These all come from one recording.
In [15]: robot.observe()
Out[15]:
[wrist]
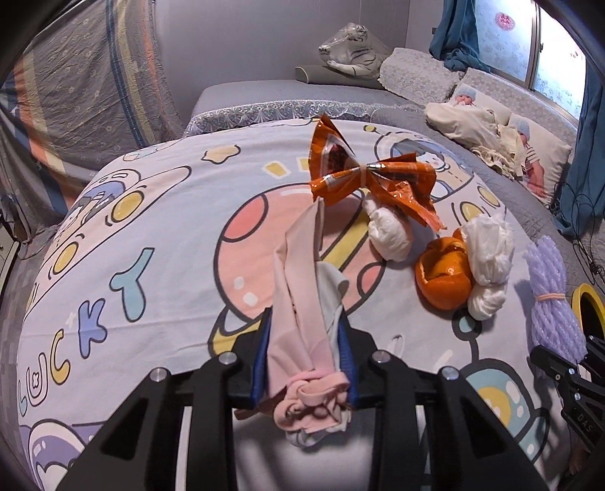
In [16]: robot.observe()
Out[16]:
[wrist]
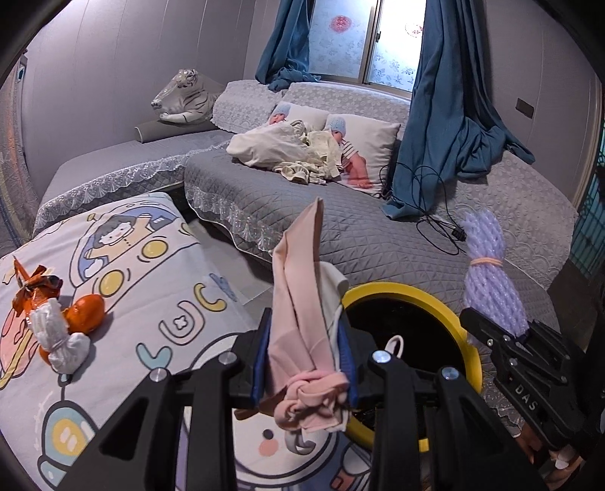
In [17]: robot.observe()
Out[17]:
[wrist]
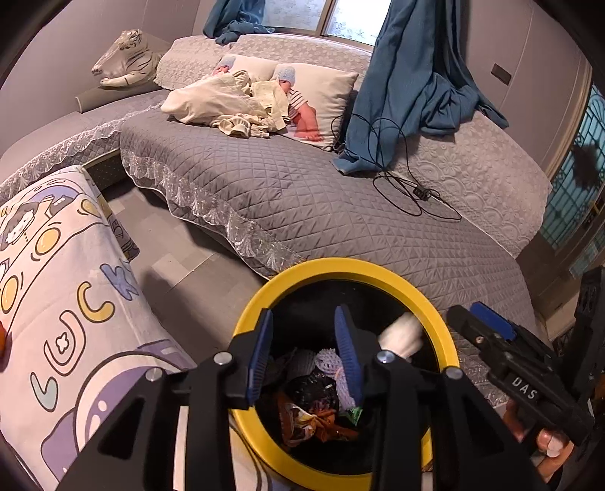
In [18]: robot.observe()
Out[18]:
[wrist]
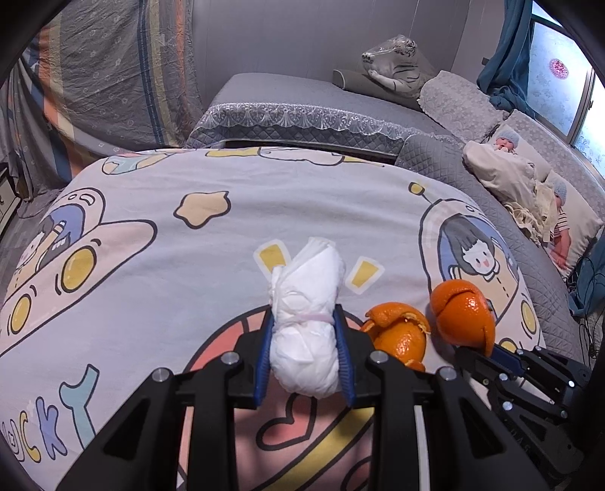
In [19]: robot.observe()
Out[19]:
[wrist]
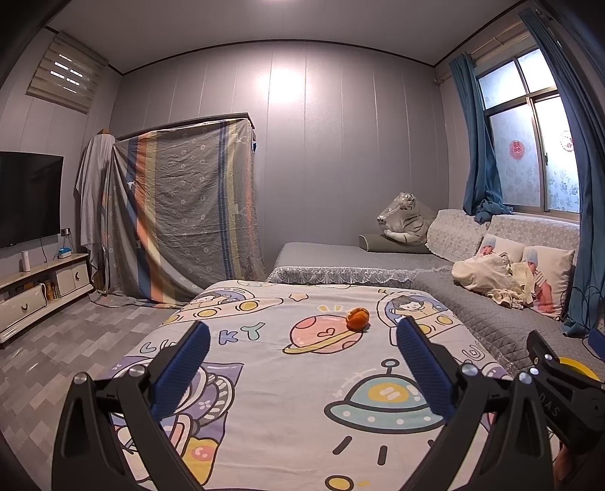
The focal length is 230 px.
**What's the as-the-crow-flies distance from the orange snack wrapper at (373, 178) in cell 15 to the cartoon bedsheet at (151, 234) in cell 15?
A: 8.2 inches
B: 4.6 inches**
A: 8.2 inches

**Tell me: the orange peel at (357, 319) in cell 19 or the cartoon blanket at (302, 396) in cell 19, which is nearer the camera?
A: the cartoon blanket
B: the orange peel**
A: the cartoon blanket

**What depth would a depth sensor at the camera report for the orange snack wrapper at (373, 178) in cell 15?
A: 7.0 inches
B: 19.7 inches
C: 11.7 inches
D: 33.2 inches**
A: 7.0 inches

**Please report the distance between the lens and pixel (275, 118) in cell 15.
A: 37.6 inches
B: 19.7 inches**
A: 37.6 inches

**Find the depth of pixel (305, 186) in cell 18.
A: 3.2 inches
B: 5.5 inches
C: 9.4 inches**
C: 9.4 inches

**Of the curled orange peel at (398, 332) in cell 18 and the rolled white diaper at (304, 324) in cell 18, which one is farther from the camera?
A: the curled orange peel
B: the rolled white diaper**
A: the curled orange peel

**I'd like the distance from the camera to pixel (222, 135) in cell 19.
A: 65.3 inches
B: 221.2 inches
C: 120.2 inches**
A: 65.3 inches

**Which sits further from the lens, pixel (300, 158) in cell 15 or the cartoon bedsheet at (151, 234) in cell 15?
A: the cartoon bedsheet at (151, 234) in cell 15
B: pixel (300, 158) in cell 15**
B: pixel (300, 158) in cell 15

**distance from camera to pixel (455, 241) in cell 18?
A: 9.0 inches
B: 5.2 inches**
A: 9.0 inches

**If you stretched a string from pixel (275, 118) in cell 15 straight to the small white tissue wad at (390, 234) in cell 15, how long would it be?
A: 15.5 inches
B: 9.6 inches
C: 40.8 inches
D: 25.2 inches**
C: 40.8 inches

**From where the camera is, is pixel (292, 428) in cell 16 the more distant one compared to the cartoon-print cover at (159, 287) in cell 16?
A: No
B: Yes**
A: No

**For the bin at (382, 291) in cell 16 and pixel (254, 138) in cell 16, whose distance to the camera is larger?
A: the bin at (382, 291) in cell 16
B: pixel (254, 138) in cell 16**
B: pixel (254, 138) in cell 16

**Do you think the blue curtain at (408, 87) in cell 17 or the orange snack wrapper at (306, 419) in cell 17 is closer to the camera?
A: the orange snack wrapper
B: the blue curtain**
A: the orange snack wrapper

